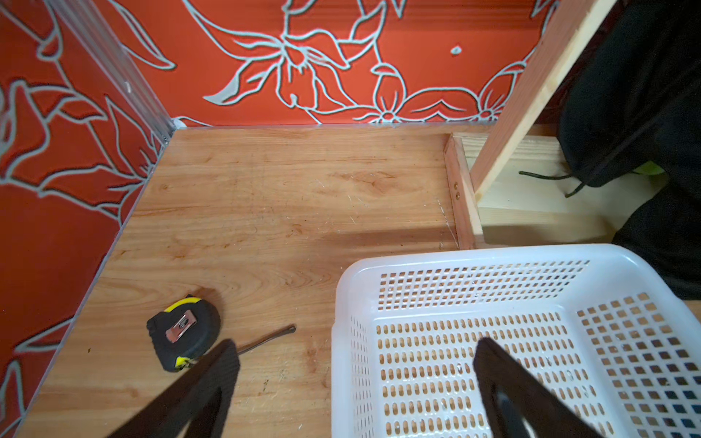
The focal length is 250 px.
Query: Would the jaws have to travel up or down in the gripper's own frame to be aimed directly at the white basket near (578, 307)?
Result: Go down.
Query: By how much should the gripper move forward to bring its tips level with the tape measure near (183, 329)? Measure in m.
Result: About 0.142m, forward only.
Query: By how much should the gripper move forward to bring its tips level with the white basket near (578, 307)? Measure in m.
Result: About 0.172m, forward only.
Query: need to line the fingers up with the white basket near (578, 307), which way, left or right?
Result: Right!
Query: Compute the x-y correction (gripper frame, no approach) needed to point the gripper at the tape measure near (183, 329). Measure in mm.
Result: The gripper should go 207mm to the left and 165mm down.
